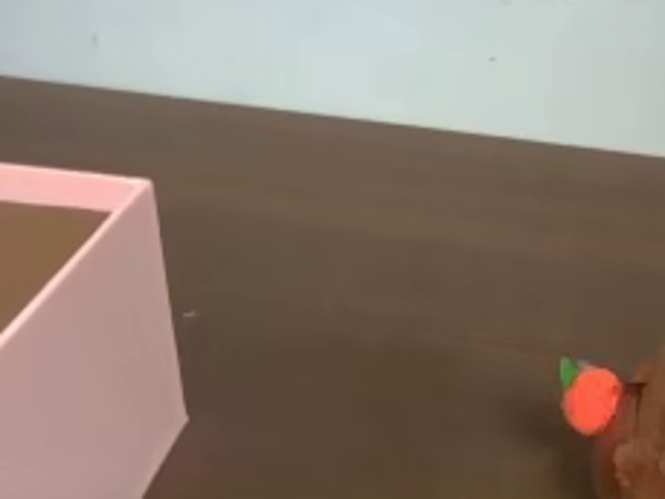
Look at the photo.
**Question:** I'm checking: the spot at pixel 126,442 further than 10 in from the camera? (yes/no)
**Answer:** yes

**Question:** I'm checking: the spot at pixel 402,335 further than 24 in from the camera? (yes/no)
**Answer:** no

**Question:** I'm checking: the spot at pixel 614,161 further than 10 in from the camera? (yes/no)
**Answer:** yes

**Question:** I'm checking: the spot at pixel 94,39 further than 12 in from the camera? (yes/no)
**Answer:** yes

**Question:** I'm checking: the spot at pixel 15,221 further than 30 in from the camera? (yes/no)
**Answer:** no

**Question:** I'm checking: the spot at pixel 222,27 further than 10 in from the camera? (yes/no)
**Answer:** yes

